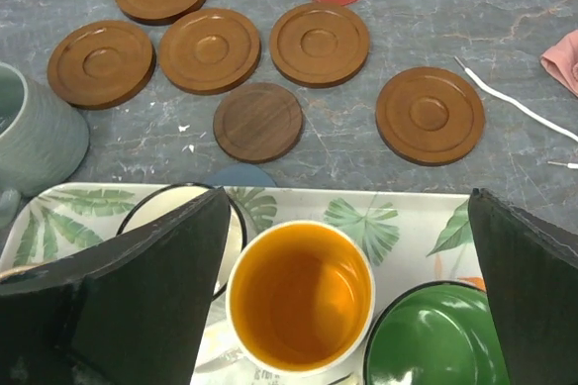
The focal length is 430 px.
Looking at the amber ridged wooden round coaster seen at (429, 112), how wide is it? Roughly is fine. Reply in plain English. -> It measures about 11 centimetres.
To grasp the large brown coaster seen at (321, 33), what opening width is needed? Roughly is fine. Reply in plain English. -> It's about 11 centimetres across.
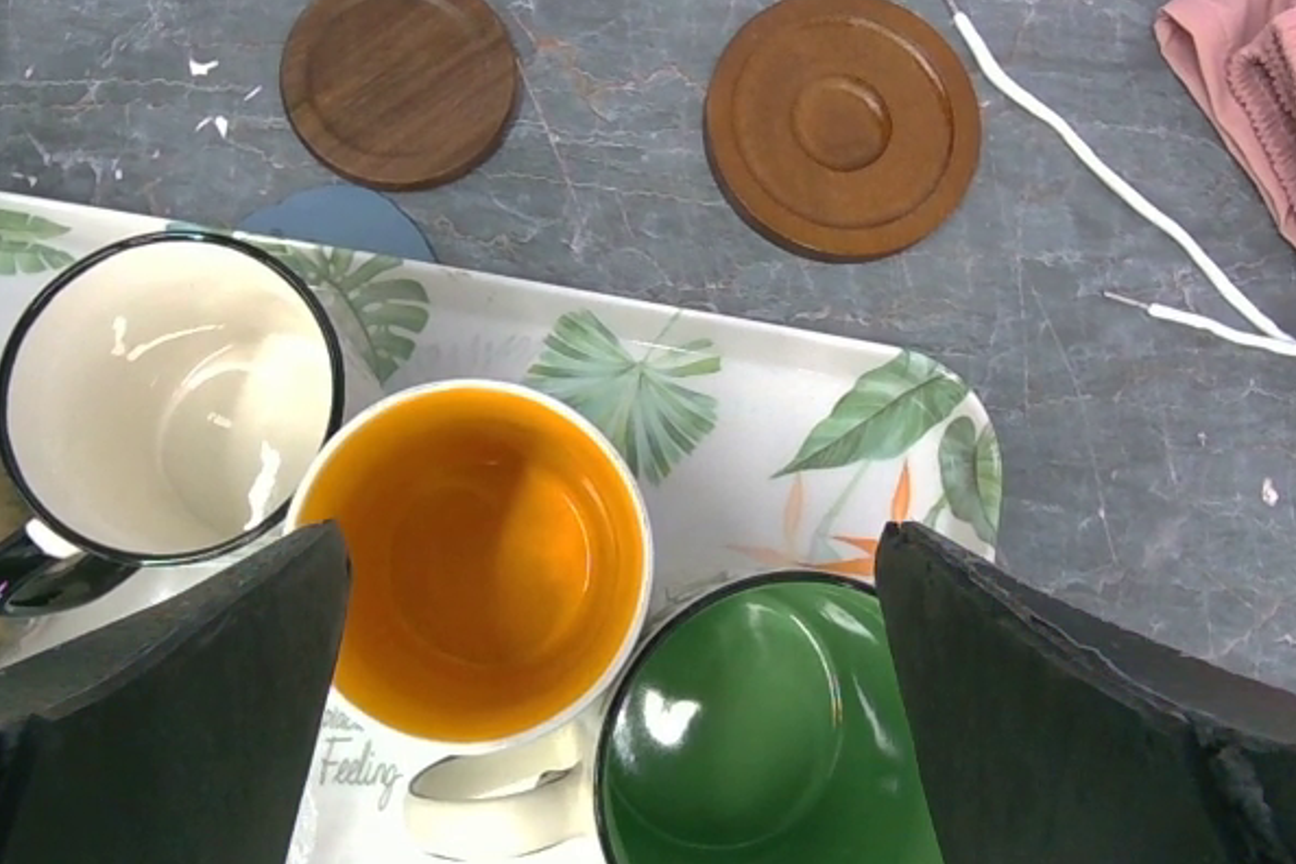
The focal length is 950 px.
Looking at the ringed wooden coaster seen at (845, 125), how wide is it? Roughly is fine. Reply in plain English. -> It measures about 11 centimetres.
